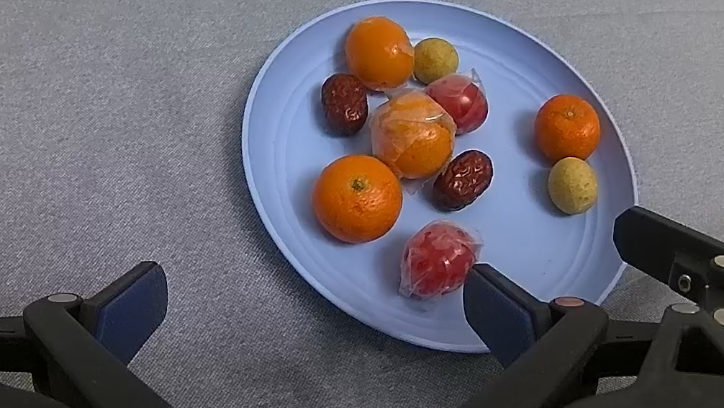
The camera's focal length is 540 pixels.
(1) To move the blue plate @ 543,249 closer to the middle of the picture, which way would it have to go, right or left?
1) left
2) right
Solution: 1) left
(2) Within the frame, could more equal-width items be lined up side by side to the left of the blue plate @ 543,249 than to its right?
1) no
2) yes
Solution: 2) yes
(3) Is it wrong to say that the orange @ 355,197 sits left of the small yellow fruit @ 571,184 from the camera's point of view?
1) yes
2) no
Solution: 2) no
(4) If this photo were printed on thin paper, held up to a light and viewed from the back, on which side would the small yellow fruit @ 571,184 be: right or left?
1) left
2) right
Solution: 1) left
